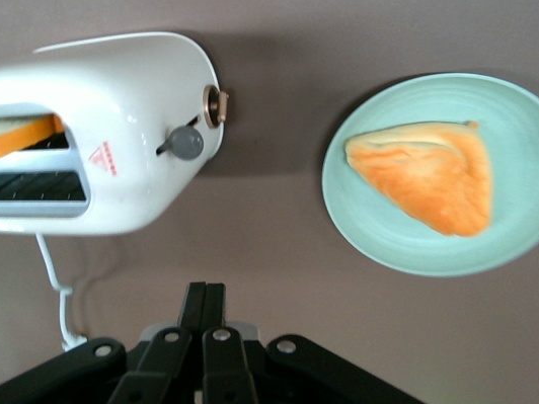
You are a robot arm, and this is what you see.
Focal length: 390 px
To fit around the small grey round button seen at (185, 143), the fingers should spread 23 mm.
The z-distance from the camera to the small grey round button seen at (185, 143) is 258 mm.
